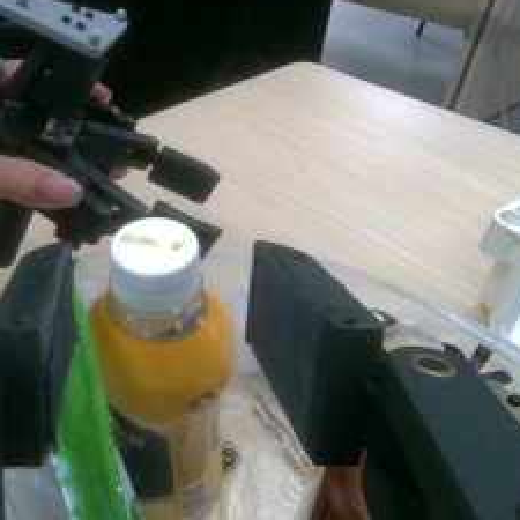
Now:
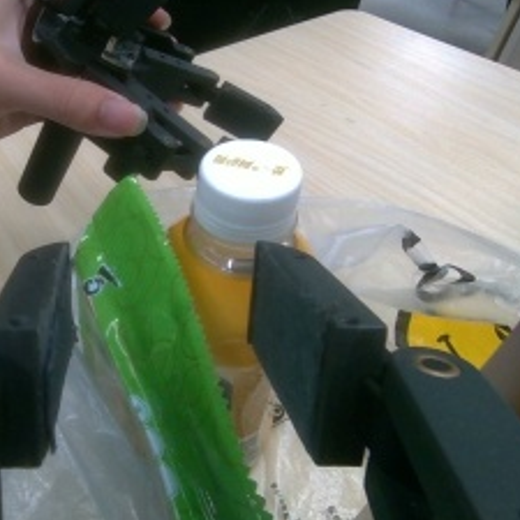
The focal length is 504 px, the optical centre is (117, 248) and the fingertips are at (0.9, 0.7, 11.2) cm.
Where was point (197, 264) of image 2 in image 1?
[118, 332]
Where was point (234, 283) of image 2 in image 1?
[156, 346]
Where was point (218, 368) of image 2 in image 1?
[141, 424]
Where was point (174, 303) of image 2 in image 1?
[84, 369]
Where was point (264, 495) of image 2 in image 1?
out of view
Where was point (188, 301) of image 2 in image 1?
[95, 368]
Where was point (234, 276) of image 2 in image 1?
[155, 340]
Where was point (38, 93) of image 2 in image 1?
out of view
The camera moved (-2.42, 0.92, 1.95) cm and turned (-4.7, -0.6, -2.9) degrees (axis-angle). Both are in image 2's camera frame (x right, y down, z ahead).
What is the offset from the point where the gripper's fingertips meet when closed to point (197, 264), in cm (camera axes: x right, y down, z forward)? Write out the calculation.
Match in image 1: (118, 332)
Lens distortion: small
With the camera's turn undone = (118, 332) rotated by (4.7, 0.6, 2.9) degrees = (120, 290)
Parallax in x = 120 - 197 = -77 px
Pixels from centre = 120 - 117 = 3 px
Depth = (focal length × move right - pixels from centre × move ahead) / parallax = (504 × (-2.42) - 3 × 1.95) / (-77) = (-1219.68 - 5.85) / (-77) = -1225.53 / (-77) = 15.9 cm
Right of the camera = (x - centre x) × depth / focal length = (197 - 117) × 15.9 / 504 = 2.5 cm
Down from the camera = (y - centre y) × depth / focal length = (264 - 248) × 15.9 / 504 = 0.5 cm
Offset = (right, down, depth) - fingertips = (2.5, 0.5, 15.9) - (0.9, 0.7, 11.2) = (1.6, -0.2, 4.7) cm
Would the fingertips close on that exact spot? no
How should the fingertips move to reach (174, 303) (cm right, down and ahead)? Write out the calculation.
Match in image 1: (84, 369)
Lens distortion: small
With the camera's turn undone = (84, 369) rotated by (4.7, 0.6, 2.9) degrees = (85, 324)
Parallax in x = 85 - 174 = -89 px
Pixels from centre = 85 - 117 = -32 px
Depth = (focal length × move right - pixels from centre × move ahead) / parallax = (504 × (-2.42) - (-32) × 1.95) / (-89) = (-1219.68 - (-62.4)) / (-89) = -1157.28 / (-89) = 13.0 cm
Right of the camera = (x - centre x) × depth / focal length = (174 - 117) × 13.0 / 504 = 1.5 cm
Down from the camera = (y - centre y) × depth / focal length = (303 - 248) × 13.0 / 504 = 1.4 cm
Offset = (right, down, depth) - fingertips = (1.5, 1.4, 13.0) - (0.9, 0.7, 11.2) = (0.6, 0.7, 1.8) cm
Would the fingertips close on that exact spot? maybe
